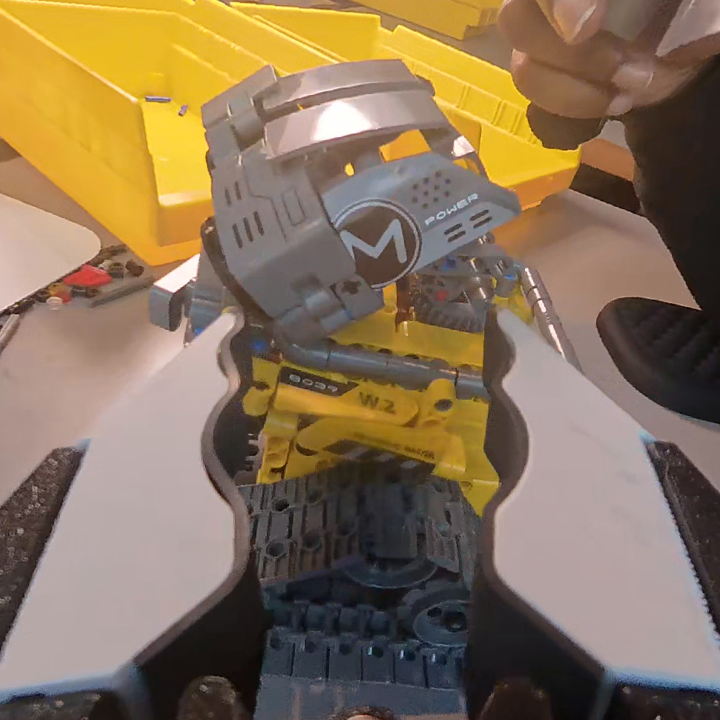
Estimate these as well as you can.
Prompt: Tell me how far into the scene point (112, 623) sits, measured from the camera.
(A) 3 cm (B) 7 cm
Response: (B) 7 cm

Prompt: is point (683, 4) closer than 30 cm to the camera
(A) Yes (B) No
Response: (A) Yes

Prompt: How far is point (207, 65) from me, looking through this camera?
(A) 13 cm (B) 56 cm (C) 27 cm (D) 116 cm
Response: (B) 56 cm

Prompt: Is point (311, 159) set back farther from the camera than point (654, 343)?
(A) No (B) Yes
Response: (A) No

Prompt: How far into the scene is point (711, 573), counting from the camera?
(A) 7 cm (B) 4 cm
Response: (A) 7 cm

Prompt: How far does point (711, 573) sit from point (112, 623)?
(A) 15 cm (B) 7 cm (C) 32 cm
Response: (B) 7 cm

Prompt: How far are point (683, 4) and point (311, 159) from each other?
(A) 21 cm (B) 10 cm
Response: (B) 10 cm

